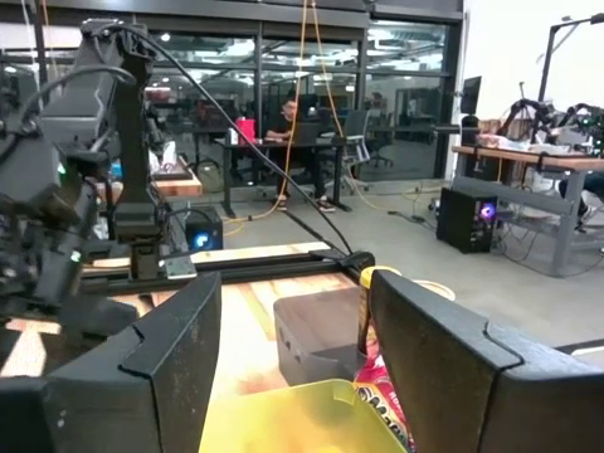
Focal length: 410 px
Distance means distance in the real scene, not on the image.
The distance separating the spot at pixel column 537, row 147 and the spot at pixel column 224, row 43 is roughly three hundred thirty centimetres.
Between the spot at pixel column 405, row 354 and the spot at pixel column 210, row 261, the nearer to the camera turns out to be the spot at pixel column 405, row 354.
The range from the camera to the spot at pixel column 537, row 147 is three hundred forty-six centimetres.
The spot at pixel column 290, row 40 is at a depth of four hundred sixty-eight centimetres.
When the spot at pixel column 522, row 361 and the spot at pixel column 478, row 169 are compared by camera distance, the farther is the spot at pixel column 478, row 169.
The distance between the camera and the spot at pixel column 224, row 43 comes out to four hundred fifty-three centimetres.
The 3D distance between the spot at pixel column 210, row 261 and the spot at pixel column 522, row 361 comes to eighty centimetres.
